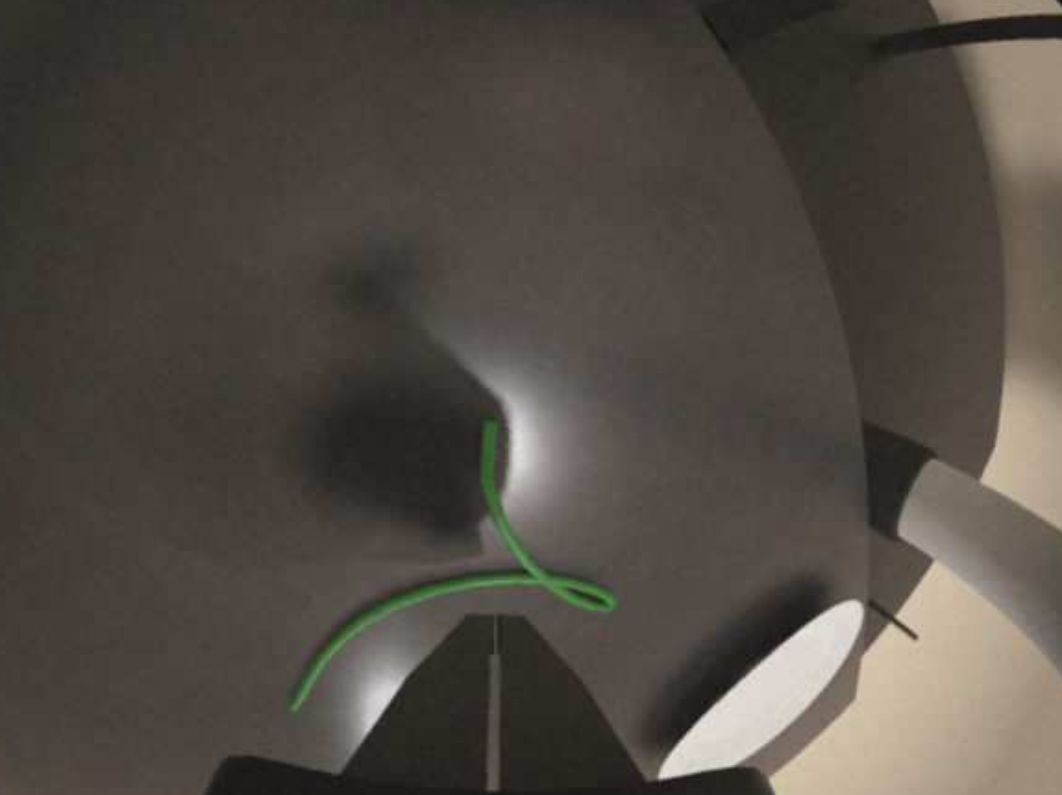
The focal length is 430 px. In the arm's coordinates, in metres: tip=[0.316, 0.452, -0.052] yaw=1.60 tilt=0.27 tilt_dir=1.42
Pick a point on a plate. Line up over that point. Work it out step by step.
Plate: pixel (768, 694)
Where the gripper would land: (478, 571)
Error right in the picture ≈ 0.279 m
Error up in the picture ≈ -0.224 m
Picture right, in the arm's axes = (cos(yaw), sin(yaw)) = (cos(1.60), sin(1.60)) = (-0.029, 1.000)
Picture up, in the arm's axes = (-sin(yaw), cos(yaw)) = (-1.000, -0.029)
Move = error right × picture right + error up × picture up = 0.279 × (-0.029, 1.000) + (-0.224) × (-1.000, -0.029) = (0.216, 0.285) m
New position = tip + move = (0.316, 0.452) + (0.216, 0.285) = (0.532, 0.737) m
Length of the move = √(0.216² + 0.285²) = 0.358 m
Lined up to begin with (within 0.02 m)? 0.358 ≥ 0.02, so no
